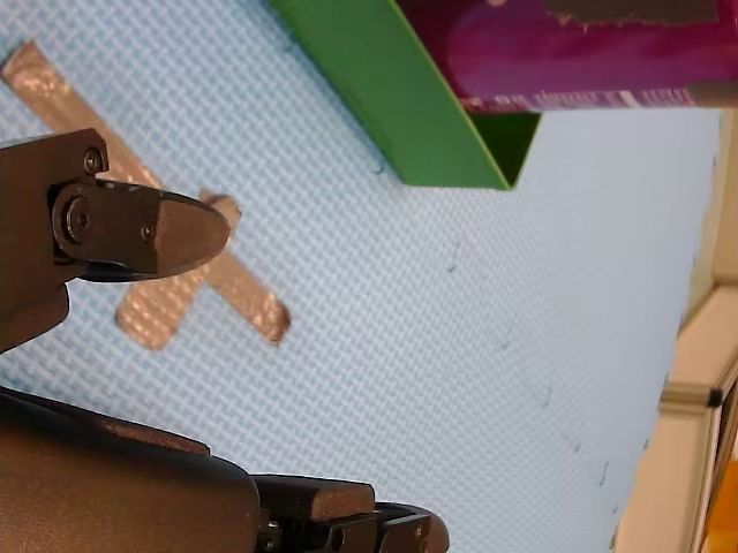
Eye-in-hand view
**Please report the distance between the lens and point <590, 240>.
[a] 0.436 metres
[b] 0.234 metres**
[a]

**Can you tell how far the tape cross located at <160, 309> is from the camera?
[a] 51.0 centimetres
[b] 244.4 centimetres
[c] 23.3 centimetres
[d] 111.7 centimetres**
[c]

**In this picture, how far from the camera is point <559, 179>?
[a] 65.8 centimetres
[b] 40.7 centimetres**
[b]

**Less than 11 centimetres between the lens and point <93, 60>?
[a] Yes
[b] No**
[b]

